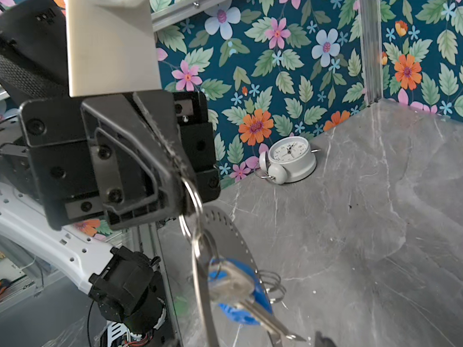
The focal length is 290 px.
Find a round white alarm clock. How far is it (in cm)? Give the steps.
Pixel: (288, 161)
Edges: (264, 173), (312, 148)
Apparent span = sqrt((312 - 264)^2 + (173 - 148)^2) = 54 px
True span: about 12.5 cm
Depth = focal length * true span / apparent span = 290 * 12.5 / 54 = 67.1 cm
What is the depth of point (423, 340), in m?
0.369
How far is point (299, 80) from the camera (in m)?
0.802
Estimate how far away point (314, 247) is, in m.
0.530
